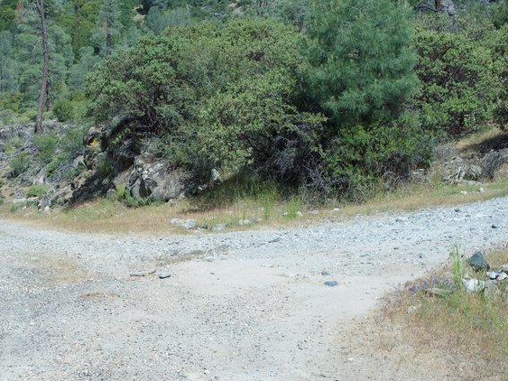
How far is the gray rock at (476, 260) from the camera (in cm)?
897.7
